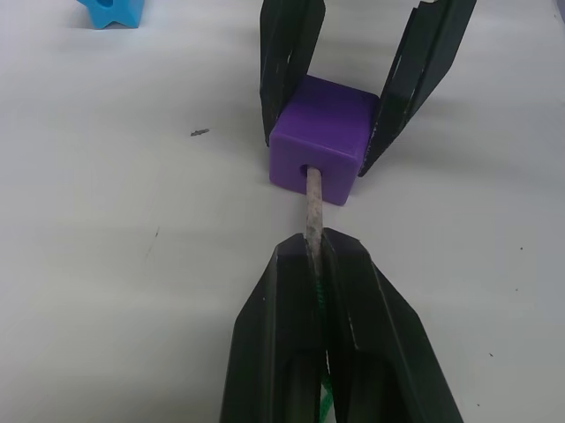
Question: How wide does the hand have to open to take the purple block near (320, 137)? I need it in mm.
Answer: 29 millimeters

